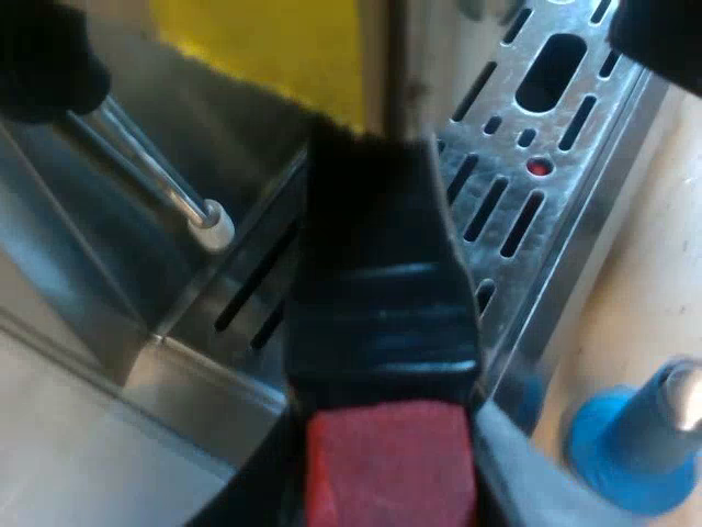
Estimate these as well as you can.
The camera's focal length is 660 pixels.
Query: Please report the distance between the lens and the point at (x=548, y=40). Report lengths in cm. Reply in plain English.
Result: From the viewpoint of this photo, the point at (x=548, y=40) is 32.2 centimetres away.
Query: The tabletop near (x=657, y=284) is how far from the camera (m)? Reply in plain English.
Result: The camera sees the tabletop near (x=657, y=284) at a depth of 0.314 metres.
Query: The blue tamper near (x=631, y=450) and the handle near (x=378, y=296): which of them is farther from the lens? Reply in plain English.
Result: Comparing the blue tamper near (x=631, y=450) with the handle near (x=378, y=296), the object at greater depth is the blue tamper.
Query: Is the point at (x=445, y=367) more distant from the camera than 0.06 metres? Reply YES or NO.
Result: YES
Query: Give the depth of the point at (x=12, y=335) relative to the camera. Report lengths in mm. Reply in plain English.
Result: Seen from the camera, the point at (x=12, y=335) lies at a depth of 256 millimetres.
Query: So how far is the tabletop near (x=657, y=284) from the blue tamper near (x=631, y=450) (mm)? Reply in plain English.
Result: Measured point to point, the tabletop near (x=657, y=284) and the blue tamper near (x=631, y=450) are 103 millimetres apart.
